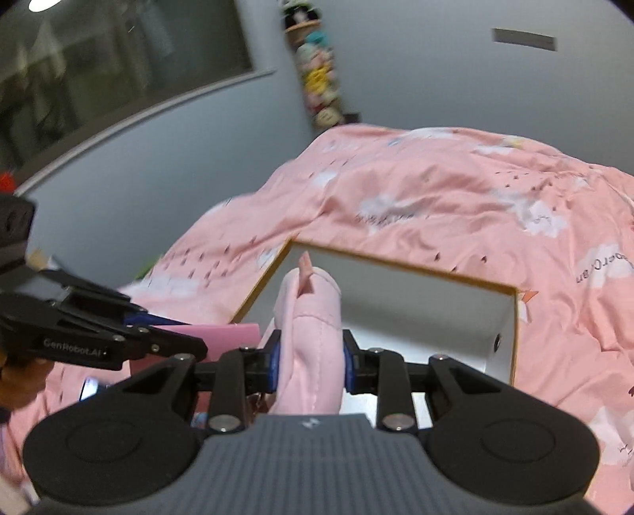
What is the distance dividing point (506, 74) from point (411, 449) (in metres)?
2.08

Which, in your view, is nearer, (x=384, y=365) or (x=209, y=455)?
(x=209, y=455)

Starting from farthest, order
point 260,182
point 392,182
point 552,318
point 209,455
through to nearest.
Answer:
point 260,182, point 392,182, point 552,318, point 209,455

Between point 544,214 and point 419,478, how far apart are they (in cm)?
77.2

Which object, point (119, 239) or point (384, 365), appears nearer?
point (384, 365)

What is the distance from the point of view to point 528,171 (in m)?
0.64

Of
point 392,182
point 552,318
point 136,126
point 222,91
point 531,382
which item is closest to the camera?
point 531,382

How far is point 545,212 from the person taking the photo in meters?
0.56

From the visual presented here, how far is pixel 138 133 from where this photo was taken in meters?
1.17

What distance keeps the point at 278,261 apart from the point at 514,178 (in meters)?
0.67

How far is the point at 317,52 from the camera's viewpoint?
1.70m

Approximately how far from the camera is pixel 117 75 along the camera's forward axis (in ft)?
3.39

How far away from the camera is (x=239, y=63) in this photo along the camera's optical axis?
160.5 centimetres

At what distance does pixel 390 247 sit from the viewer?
598mm

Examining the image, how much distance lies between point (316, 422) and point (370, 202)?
64.5 centimetres

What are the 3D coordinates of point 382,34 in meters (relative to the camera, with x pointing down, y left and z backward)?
(-1.555, -0.472, -1.500)

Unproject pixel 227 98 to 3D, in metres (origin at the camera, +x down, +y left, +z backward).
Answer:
(-1.006, 0.512, -1.523)

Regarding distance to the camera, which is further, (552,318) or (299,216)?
(299,216)

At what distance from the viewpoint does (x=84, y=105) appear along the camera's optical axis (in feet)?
3.12

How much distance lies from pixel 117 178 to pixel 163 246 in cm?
45.8

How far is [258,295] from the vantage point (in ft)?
1.16

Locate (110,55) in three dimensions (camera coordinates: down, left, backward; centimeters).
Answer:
(-108.0, 103.3, -95.0)

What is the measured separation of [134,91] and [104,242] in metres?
0.81
